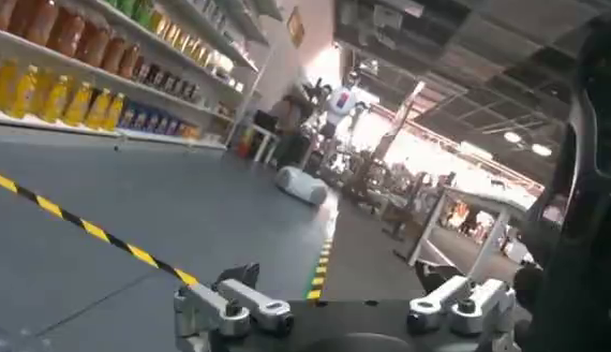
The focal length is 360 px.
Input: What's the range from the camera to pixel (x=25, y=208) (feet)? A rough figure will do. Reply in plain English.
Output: From the lens, pixel (x=25, y=208) is about 4 feet away.
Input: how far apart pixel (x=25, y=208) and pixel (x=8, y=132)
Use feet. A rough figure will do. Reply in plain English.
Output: Pixel (x=8, y=132) lies at a distance from pixel (x=25, y=208) of about 2 feet.
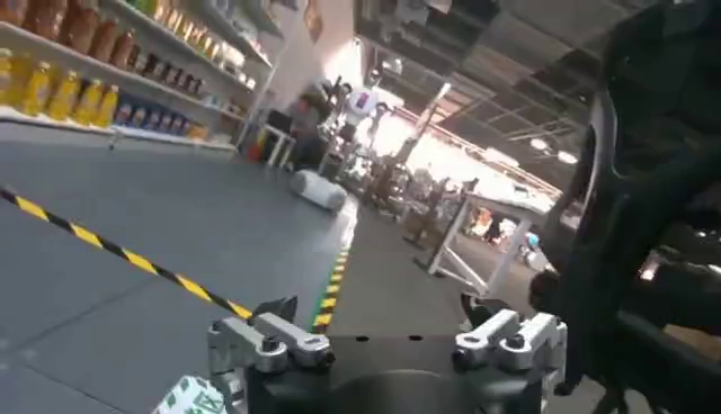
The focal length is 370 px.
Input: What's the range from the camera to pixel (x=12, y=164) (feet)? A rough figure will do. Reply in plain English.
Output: From the lens, pixel (x=12, y=164) is about 5 feet away.
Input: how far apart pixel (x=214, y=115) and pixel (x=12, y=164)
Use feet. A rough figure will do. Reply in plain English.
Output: Pixel (x=12, y=164) lies at a distance from pixel (x=214, y=115) of about 8 feet.
